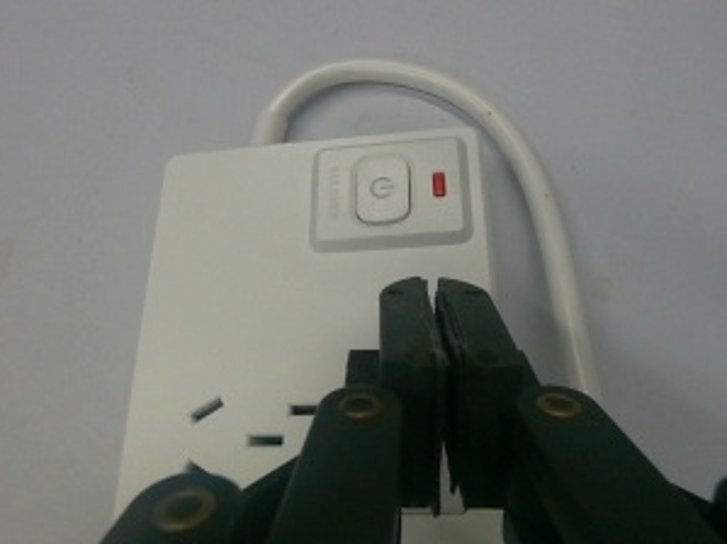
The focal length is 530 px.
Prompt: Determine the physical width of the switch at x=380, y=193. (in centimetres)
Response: 1.3 centimetres

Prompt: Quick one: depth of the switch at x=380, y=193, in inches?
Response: 5.0 inches

